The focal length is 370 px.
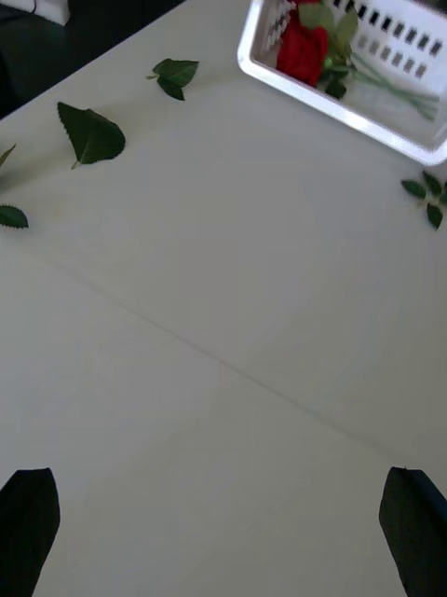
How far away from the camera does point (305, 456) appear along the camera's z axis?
0.338 metres

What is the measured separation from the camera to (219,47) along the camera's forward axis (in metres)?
0.641

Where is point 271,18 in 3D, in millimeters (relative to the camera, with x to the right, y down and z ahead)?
(80, -451, 581)

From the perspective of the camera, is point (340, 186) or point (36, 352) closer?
point (36, 352)

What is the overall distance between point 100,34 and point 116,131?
1.838 meters

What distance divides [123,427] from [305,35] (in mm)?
614

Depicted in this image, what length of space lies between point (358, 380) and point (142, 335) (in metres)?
0.230

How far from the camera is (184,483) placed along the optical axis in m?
0.308

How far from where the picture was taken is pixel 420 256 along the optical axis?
0.494 meters

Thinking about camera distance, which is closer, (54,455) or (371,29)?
(54,455)

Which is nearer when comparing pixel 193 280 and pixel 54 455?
pixel 54 455

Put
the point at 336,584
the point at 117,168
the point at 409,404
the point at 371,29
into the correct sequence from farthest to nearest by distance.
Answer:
the point at 371,29, the point at 117,168, the point at 409,404, the point at 336,584

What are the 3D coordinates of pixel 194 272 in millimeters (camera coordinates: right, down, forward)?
(-30, -29, 408)

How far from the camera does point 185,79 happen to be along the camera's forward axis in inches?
20.86

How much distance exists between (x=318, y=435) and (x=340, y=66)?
619 mm

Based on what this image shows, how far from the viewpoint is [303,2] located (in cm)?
60.1

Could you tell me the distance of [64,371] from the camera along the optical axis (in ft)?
1.085

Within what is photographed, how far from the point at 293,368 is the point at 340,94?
1.648 feet

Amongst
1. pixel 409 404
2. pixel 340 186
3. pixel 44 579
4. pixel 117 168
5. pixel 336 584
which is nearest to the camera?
pixel 44 579

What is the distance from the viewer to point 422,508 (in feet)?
0.278

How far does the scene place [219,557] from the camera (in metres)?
0.288

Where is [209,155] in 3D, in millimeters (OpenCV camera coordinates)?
(-17, -198, 504)

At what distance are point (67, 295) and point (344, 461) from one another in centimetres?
31.4
